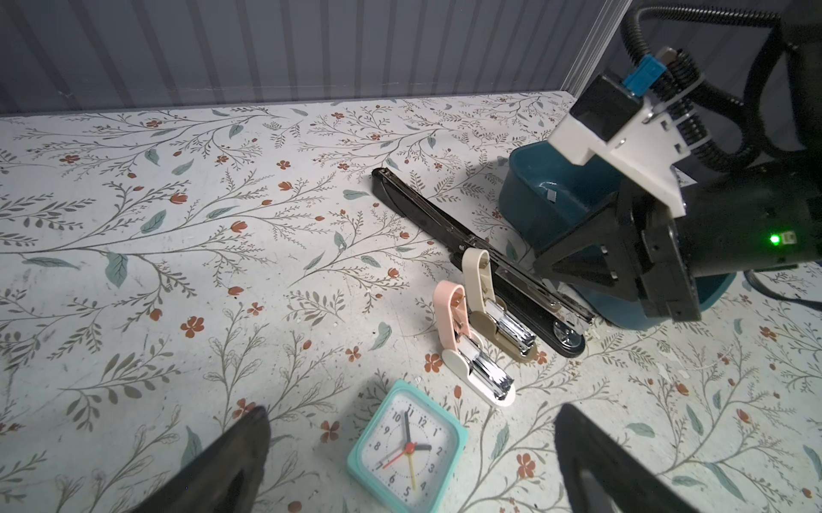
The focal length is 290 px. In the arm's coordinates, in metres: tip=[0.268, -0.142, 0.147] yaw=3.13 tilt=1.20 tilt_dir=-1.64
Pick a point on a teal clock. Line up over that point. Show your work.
Teal clock: at (406, 451)
Spot straight below the gripper: (381, 474)
Gap right in the image ≈ 0.016 m
Gap up in the image ≈ 0.011 m
Image right, in the arm's axes = (cos(yaw), sin(yaw)) = (cos(3.13), sin(3.13)) = (-1.000, 0.012)
Image up, in the arm's axes = (-sin(yaw), cos(yaw)) = (-0.012, -1.000)
Move = gap right × image right + gap up × image up = 0.016 × (-1.000, 0.012) + 0.011 × (-0.012, -1.000) = (-0.016, -0.011) m
Goal = tip + move = (0.268, -0.142) + (-0.016, -0.011) = (0.252, -0.153) m
Length of the move = √((-0.016)² + (-0.011)²) = 0.019 m
Lined up before moving (within 0.02 m)? 0.019 < 0.02, so yes
